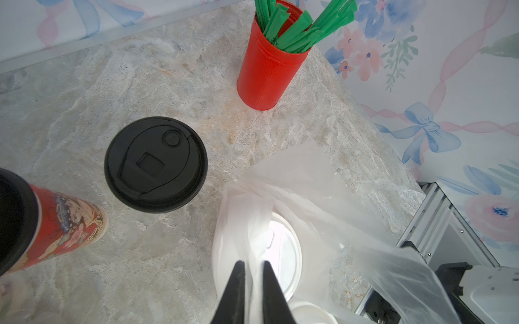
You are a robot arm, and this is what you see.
- In a pixel editor, which arrow, left or right, would you hold to drag a marker placed on the black-lidded cup at <155, 160> over to the red printed cup at <56, 223>?
- left
- After rotating the image 180 degrees, does the red printed cup at <56, 223> appear to the left of the black-lidded cup at <155, 160>?
- no
- Viewing this photo on a small screen that starts at the top and scrolls down, which of the black-lidded cup at <155, 160> or the red printed cup at <56, 223> comes into view last?
- the red printed cup
